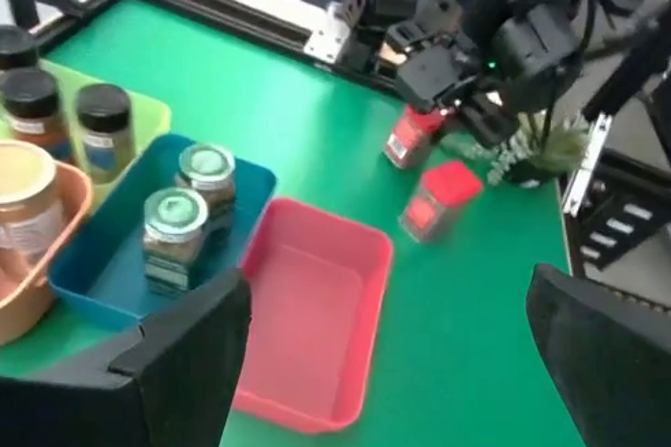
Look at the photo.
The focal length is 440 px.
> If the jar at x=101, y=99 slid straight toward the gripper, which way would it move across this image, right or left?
Right
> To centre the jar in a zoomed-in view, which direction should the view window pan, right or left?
Left
